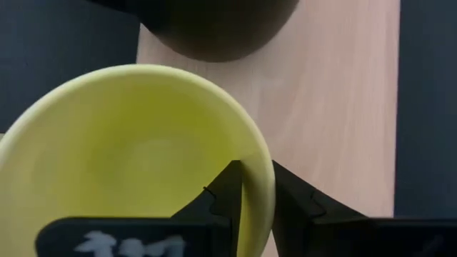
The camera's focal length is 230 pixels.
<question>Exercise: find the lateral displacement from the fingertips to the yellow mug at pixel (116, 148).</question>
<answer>Left by 2.7 inches</answer>
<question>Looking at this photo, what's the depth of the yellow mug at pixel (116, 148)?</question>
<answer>About 4.7 inches</answer>
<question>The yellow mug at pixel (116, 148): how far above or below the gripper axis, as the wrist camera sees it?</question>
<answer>Up by 0.2 inches</answer>
